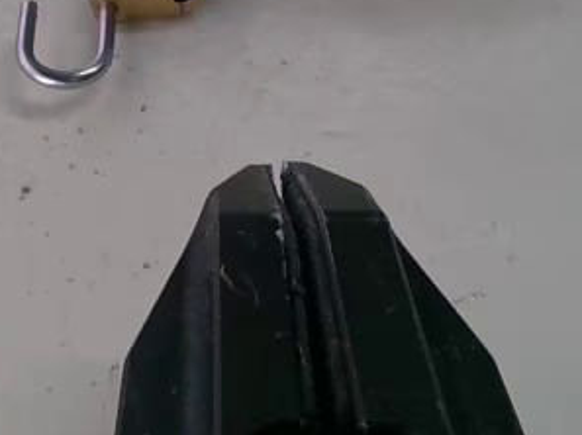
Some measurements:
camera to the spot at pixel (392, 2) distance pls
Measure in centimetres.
17.2 cm
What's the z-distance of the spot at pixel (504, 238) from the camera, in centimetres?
14.3 cm
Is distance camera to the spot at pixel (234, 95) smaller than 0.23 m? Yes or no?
yes
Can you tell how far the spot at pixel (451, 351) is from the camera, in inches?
2.7 in
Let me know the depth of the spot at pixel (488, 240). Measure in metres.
0.143 m
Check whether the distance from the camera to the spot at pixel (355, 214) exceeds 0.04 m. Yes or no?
yes
